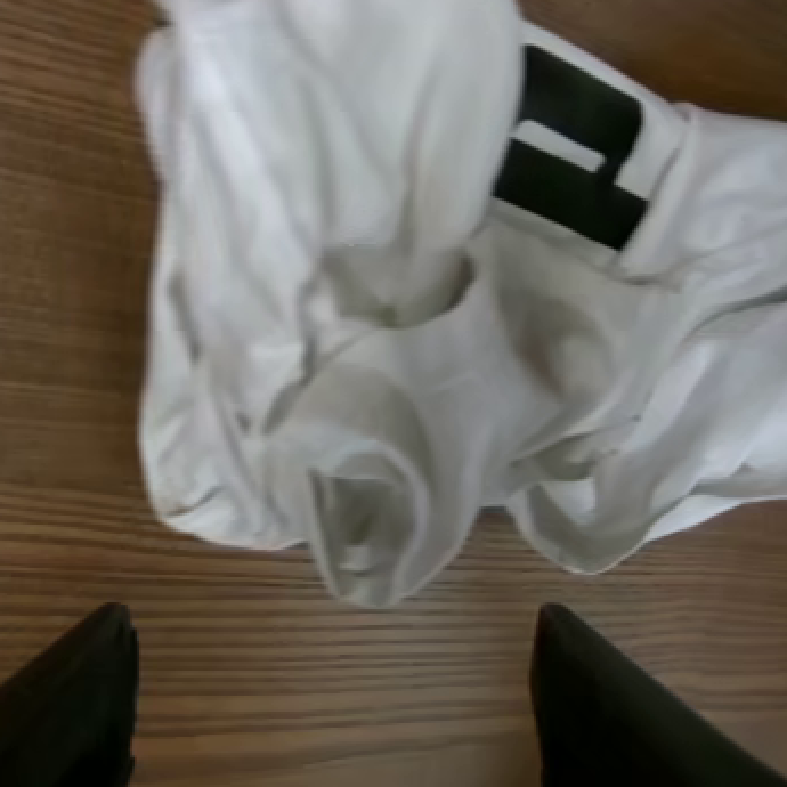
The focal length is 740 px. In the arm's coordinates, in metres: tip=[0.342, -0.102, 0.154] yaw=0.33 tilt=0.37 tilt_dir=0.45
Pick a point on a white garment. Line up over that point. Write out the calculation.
White garment: pixel (343, 436)
Going straight down, the gripper lands at: (159, 299)
Gap right in the image ~ 0.050 m
Gap up in the image ~ -0.042 m
Image right, in the arm's axes = (cos(yaw), sin(yaw)) = (cos(0.33), sin(0.33)) = (0.946, 0.324)
Image up, in the arm's axes = (-sin(yaw), cos(yaw)) = (-0.324, 0.946)
Move = gap right * image right + gap up * image up = 0.050 * (0.946, 0.324) + (-0.042) * (-0.324, 0.946) = (0.061, -0.024) m
New position = tip + move = (0.342, -0.102) + (0.061, -0.024) = (0.403, -0.126) m
Length of the move = sqrt(0.061**2 + (-0.024)**2) = 0.066 m
Already lined up (within 0.02 m)? 0.066 >= 0.02, so no
